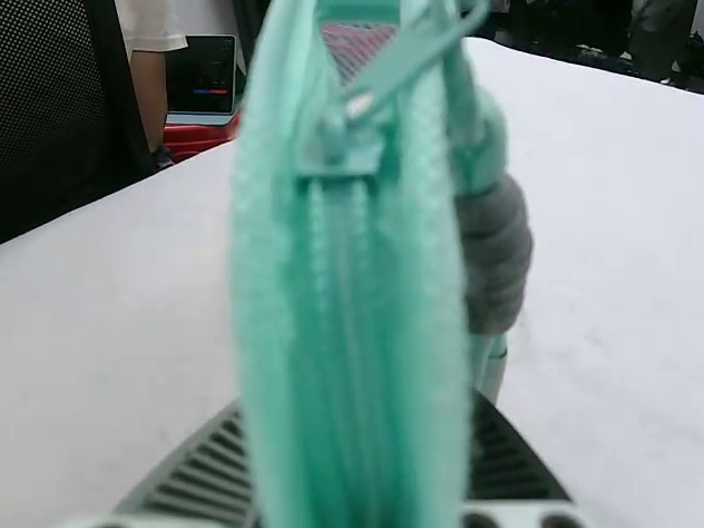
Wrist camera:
**Question:** Does the spot at pixel (533, 178) appear closer to the camera than the spot at pixel (609, 230) in this picture?
**Answer:** no

**Question:** In this picture, how far from the camera is the spot at pixel (660, 120)?
**Answer:** 45.2 centimetres

**Question:** How do the spot at pixel (2, 410) and the spot at pixel (648, 208) compare, which is closer to the camera?
**Answer:** the spot at pixel (2, 410)

**Question:** distance from the spot at pixel (648, 208) to the spot at pixel (533, 178)?
**Answer:** 8.5 centimetres

**Question:** Checking: how far is the spot at pixel (592, 240) from my camera right now?
**Answer:** 34.4 centimetres

